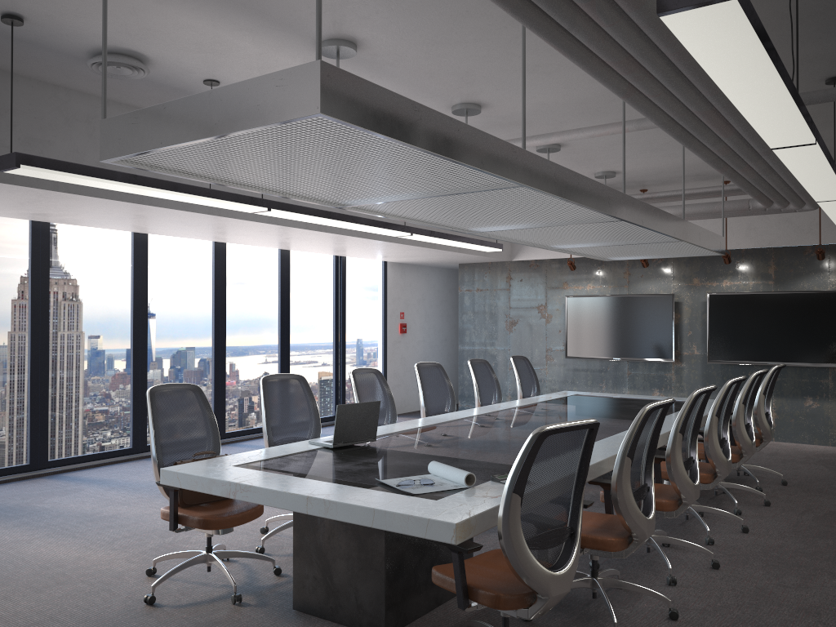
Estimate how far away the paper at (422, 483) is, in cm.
360.2
